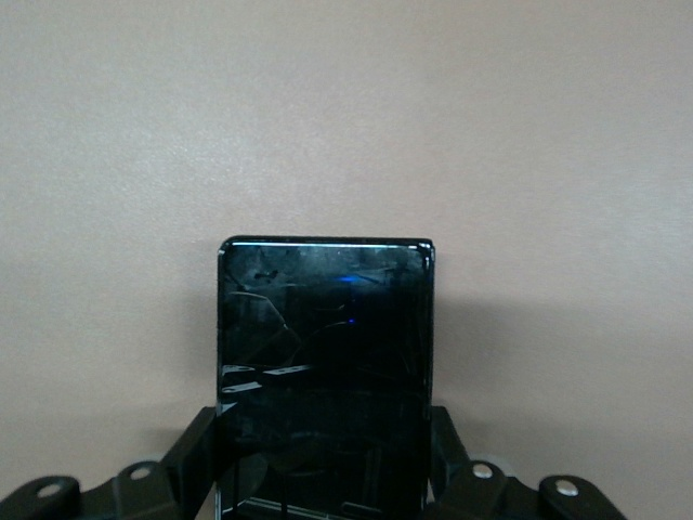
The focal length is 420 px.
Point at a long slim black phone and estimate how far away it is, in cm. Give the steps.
Location: (326, 343)
Opposite edges: (218, 377), (430, 381)
Apparent span = sqrt((430 - 218)^2 + (381 - 377)^2) = 212 px
Real span: about 6.6 cm
Distance = focal length * real span / apparent span = 420 * 6.6 / 212 = 13.1 cm
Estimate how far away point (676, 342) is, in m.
0.168
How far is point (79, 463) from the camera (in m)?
0.157
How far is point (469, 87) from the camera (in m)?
0.158
